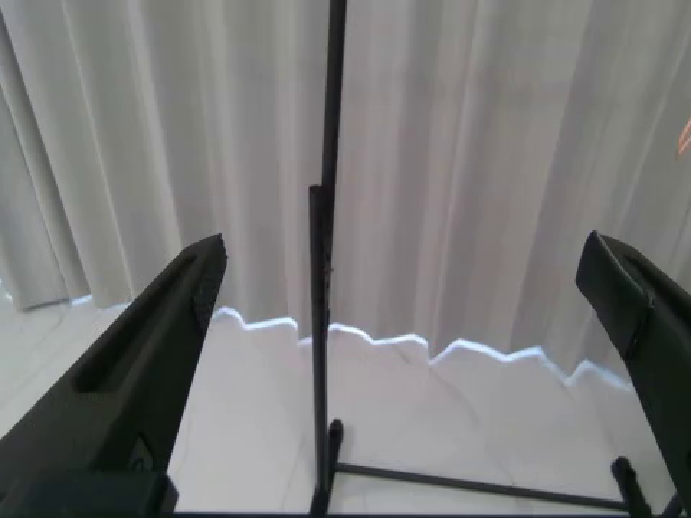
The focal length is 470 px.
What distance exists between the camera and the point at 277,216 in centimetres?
139.5

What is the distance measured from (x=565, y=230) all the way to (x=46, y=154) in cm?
149.2

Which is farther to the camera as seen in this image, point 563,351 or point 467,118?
point 563,351

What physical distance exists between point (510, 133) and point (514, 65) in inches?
6.29

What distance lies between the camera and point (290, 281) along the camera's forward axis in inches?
58.61

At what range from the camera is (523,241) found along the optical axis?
4.180 ft

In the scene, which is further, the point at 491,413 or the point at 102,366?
the point at 491,413

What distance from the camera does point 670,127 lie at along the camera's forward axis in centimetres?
104.7

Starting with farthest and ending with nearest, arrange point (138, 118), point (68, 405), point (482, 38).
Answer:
point (138, 118), point (482, 38), point (68, 405)

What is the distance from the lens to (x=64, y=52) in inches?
48.00

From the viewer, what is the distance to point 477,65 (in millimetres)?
1082

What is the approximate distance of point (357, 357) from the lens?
1474 mm

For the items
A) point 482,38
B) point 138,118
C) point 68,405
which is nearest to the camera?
point 68,405

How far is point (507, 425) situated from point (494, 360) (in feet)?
0.810

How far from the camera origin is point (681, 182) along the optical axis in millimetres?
1102

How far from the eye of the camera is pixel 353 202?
132.9 cm

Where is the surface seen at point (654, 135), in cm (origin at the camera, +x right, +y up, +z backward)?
(72.9, 29.0, -105.6)

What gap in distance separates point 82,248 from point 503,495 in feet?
4.644

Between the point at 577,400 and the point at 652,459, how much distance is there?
0.229 m

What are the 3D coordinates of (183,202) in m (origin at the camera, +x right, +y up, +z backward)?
(-0.471, 0.167, -1.385)

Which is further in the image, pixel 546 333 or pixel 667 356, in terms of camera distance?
pixel 546 333

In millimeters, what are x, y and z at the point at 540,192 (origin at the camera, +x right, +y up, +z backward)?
(515, 176, -1199)

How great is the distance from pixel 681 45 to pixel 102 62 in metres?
1.372
